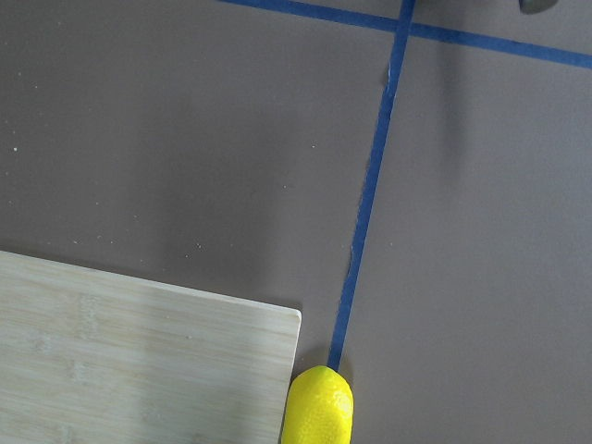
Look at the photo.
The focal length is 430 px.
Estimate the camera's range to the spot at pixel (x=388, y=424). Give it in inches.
14.2 inches
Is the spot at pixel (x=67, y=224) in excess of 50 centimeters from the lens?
No
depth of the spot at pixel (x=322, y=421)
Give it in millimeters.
316 millimeters
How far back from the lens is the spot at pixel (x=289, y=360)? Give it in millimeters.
350 millimeters
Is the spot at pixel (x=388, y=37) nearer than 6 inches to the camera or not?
No
